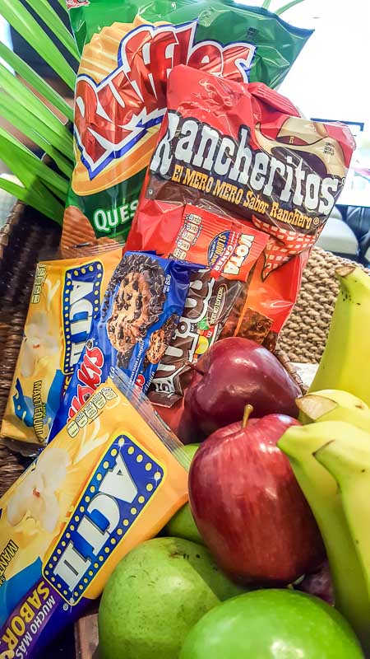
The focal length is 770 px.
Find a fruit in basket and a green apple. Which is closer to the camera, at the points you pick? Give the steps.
Fruit in basket: pixel (253, 505), depth ≈ 35.3 cm
Green apple: pixel (184, 514), depth ≈ 41.9 cm
Compare the depths: 35.3 < 41.9
Closer to the camera: fruit in basket
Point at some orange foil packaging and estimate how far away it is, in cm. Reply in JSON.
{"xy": [244, 182], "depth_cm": 48.8}
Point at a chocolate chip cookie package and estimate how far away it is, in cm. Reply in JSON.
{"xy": [130, 326], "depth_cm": 46.2}
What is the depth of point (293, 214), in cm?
49.7
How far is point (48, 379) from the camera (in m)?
0.512
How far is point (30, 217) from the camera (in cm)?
56.8
